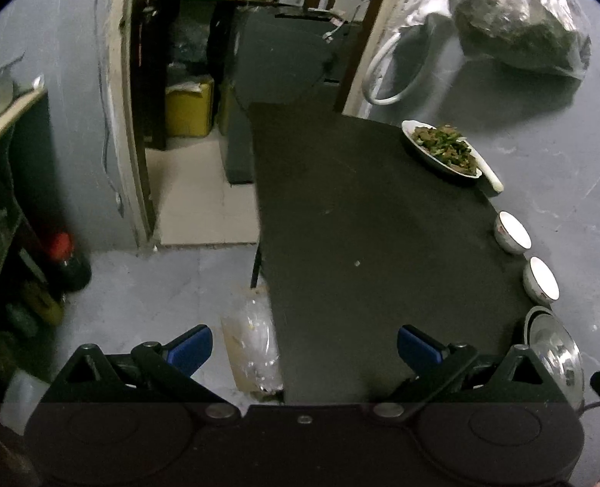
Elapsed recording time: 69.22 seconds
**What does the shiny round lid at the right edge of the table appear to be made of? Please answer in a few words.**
Metal and clear glass

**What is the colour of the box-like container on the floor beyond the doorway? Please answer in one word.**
Yellow

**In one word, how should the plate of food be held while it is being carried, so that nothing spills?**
Level

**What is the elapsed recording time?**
The elapsed recording time is 69.22 seconds.

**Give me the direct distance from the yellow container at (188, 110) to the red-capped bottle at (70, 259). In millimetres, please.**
1085

